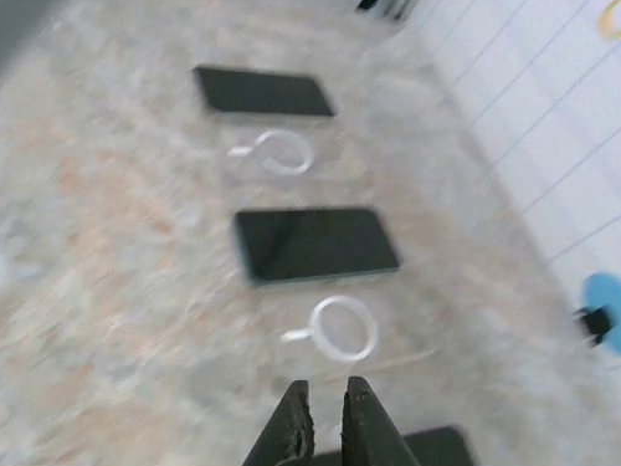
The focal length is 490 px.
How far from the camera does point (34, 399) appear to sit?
271 mm

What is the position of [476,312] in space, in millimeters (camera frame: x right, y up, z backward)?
(156, -74, -454)

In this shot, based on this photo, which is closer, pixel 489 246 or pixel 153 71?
pixel 153 71

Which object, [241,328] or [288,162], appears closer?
[241,328]

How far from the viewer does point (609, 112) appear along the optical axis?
505 millimetres

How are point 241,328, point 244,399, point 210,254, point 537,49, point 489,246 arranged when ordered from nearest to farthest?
1. point 244,399
2. point 241,328
3. point 210,254
4. point 489,246
5. point 537,49

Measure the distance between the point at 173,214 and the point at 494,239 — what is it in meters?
0.347

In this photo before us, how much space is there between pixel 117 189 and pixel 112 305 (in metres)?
0.097

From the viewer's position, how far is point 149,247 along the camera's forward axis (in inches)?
13.94

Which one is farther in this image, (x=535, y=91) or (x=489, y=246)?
(x=535, y=91)

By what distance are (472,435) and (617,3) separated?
462 mm

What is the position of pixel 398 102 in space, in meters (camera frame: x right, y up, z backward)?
(0.111, 0.166, -0.614)

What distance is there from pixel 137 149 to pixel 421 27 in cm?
54.8

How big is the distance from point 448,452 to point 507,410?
0.286ft

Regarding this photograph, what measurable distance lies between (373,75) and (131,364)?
0.475 meters

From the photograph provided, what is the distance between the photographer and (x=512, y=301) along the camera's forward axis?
0.485 metres

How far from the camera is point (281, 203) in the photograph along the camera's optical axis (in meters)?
0.432

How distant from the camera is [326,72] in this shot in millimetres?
585

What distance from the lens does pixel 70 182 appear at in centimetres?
35.8

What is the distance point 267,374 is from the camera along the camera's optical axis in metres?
0.336

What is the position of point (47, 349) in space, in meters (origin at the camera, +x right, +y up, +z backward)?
(-0.155, -0.069, -0.288)

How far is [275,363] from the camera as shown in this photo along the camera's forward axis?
342 mm

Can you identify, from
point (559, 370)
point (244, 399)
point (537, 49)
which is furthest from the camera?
point (537, 49)
